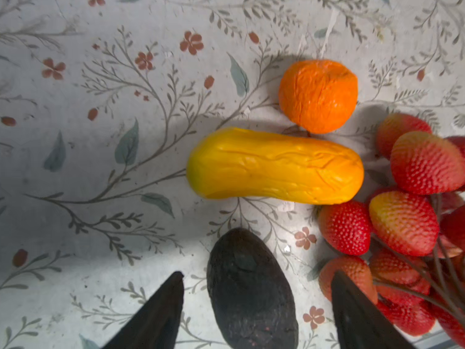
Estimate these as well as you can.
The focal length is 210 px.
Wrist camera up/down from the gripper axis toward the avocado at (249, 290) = Down.
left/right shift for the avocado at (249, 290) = Left by 0.3 centimeters.
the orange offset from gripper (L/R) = Right by 3.9 centimeters.
